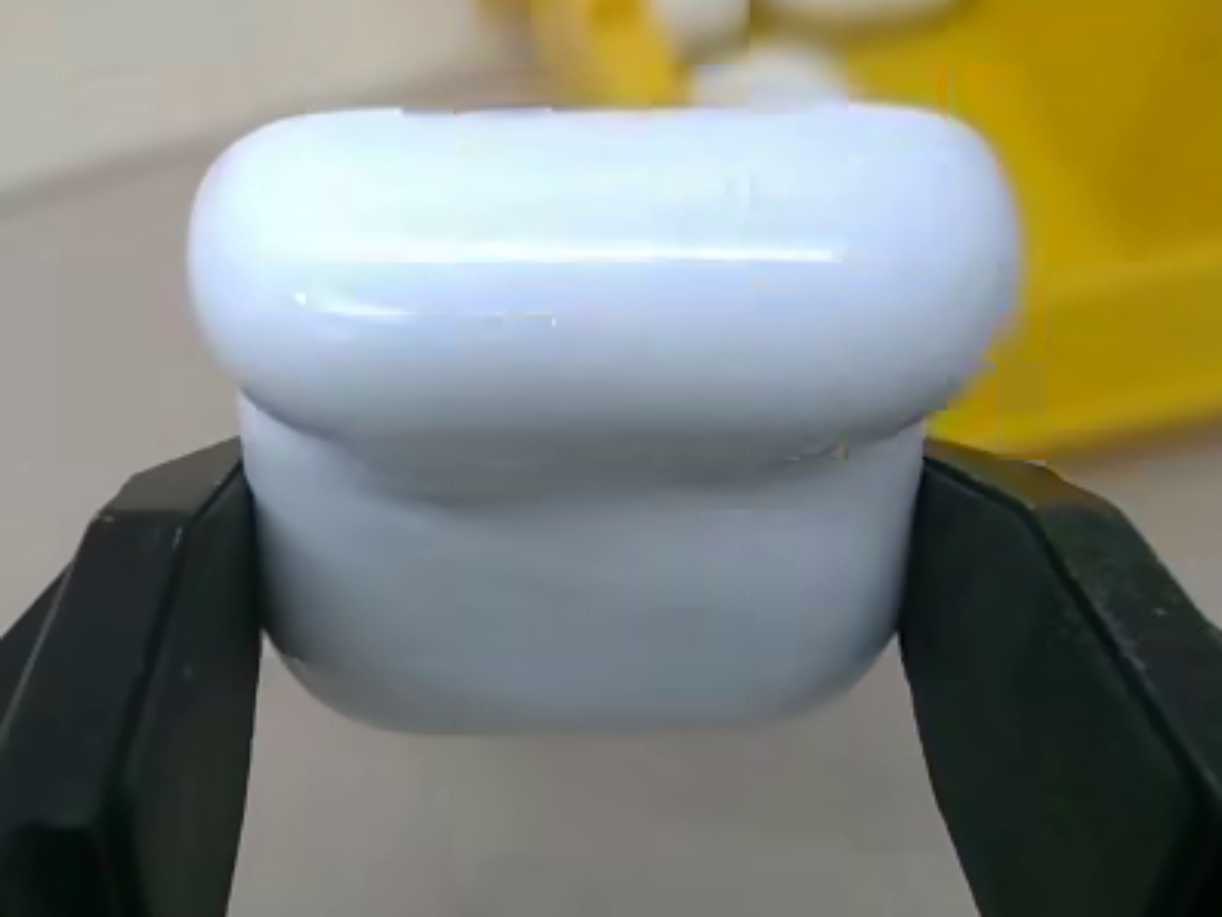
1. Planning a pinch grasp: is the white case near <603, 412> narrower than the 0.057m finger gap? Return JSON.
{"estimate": true}
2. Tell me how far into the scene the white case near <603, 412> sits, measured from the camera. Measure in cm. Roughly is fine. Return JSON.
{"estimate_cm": 7}
